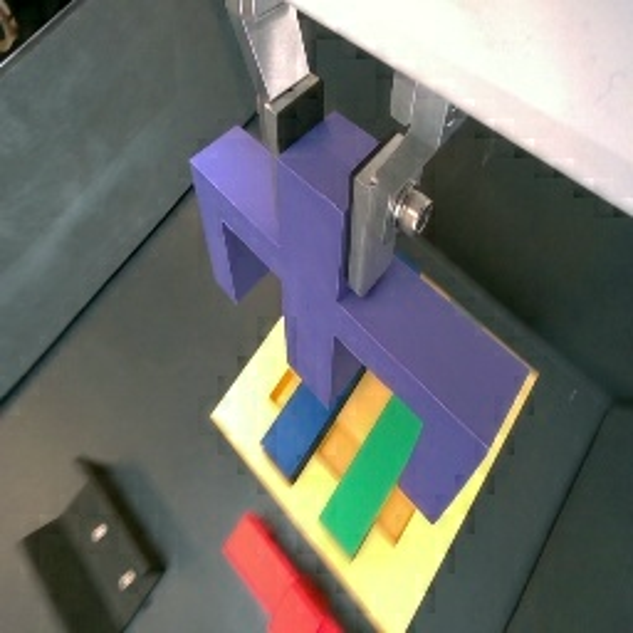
Would you say point <609, 451> lies more than 26 centimetres from where the camera is?
A) No
B) Yes
Answer:
B
Could you estimate how far point <189, 349> is from the camera?
A) 47.5 centimetres
B) 21.9 centimetres
Answer:
A
How far back from point <421, 456> is point <478, 124> along the optical axis?
A) 22.1 centimetres
B) 33.2 centimetres
Answer:
A
What is the Euclidean distance between point <421, 456> and point <189, 349>?
A) 38.0 centimetres
B) 22.2 centimetres
Answer:
A
